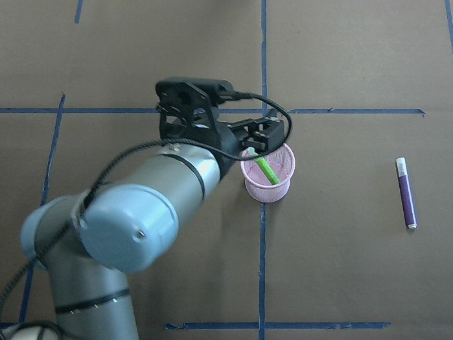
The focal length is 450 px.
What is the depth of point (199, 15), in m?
0.98
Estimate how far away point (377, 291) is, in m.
0.78
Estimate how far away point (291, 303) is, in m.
0.77
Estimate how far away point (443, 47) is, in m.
0.95
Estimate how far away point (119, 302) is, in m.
0.47
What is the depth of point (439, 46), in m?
0.95
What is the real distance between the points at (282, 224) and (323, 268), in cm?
10.7
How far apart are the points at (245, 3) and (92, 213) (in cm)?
71.8
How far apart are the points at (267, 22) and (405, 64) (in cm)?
30.5
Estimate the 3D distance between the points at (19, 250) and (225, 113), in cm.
44.3
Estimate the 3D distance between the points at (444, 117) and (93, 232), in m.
0.72
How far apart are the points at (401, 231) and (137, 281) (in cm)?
47.3
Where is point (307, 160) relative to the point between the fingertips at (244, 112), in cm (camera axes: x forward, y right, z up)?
18.5, 10.7, -6.9
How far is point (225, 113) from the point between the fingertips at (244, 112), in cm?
22.9
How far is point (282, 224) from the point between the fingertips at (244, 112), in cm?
24.4
